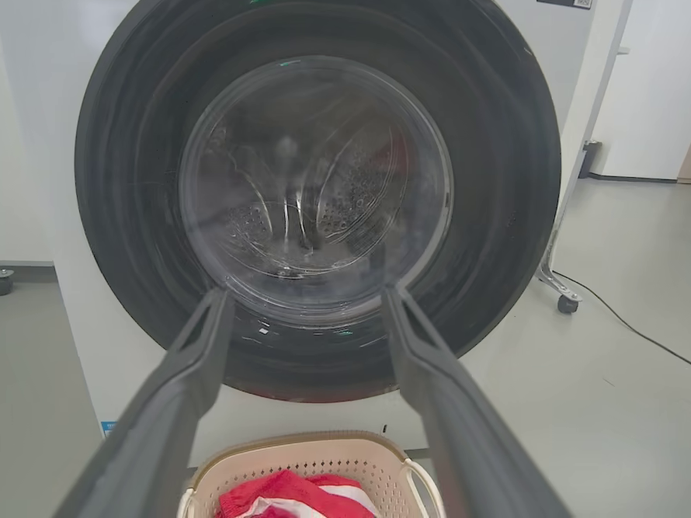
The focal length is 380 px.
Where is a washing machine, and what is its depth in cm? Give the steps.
Location: (291, 112)
Edges: (43, 211), (554, 211)
Size in pixels = 554 − 43 = 511 px
Actual size ≈ 50.8 cm
Depth = focal length × actual size / size in pixels = 380 × 50.8 / 511 = 37.8 cm
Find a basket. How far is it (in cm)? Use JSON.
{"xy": [353, 454], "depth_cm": 50.8}
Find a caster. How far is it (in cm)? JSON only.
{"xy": [567, 305], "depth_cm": 109.2}
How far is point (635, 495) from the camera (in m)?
0.59
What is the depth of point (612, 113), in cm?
251.5
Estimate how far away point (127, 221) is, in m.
0.38
